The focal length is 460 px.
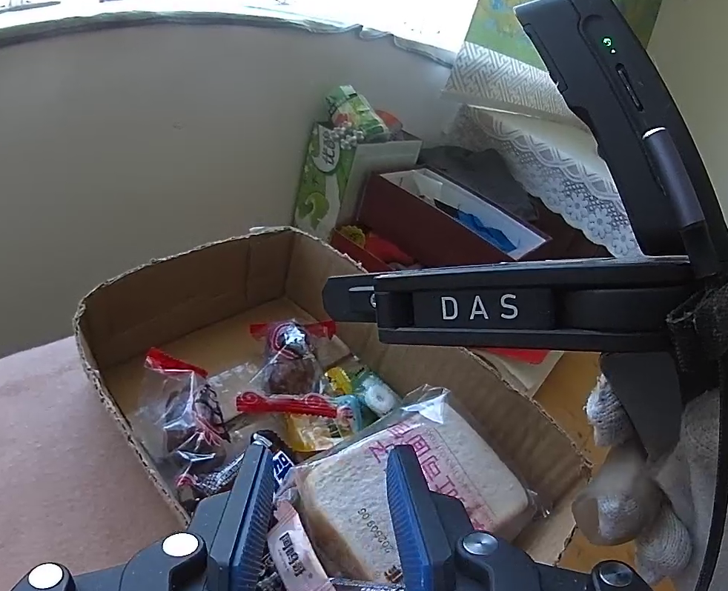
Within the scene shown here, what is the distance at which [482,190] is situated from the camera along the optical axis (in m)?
0.944

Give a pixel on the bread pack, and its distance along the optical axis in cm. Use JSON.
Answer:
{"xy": [480, 476], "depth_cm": 21.7}

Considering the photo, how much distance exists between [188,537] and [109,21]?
2.067ft

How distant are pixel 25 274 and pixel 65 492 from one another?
0.528 m

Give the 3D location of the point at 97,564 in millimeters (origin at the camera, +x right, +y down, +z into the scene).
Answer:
(-128, 128, 164)

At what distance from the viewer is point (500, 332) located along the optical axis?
4.21 inches

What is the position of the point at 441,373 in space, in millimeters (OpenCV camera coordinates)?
(47, 46, 270)

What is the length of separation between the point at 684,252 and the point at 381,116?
827 millimetres

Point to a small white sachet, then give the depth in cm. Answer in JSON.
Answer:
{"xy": [295, 556], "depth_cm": 16.5}

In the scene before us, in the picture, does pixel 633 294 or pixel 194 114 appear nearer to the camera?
pixel 633 294

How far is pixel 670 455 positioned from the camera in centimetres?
9.9

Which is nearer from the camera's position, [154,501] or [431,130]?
[154,501]

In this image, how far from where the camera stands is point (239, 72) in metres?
0.642

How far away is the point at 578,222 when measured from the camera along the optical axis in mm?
960

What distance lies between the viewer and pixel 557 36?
10.3 centimetres

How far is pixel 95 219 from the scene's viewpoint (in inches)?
23.87

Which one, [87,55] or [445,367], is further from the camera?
[87,55]

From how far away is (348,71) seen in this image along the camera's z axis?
789 millimetres

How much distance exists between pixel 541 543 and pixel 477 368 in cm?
10.5
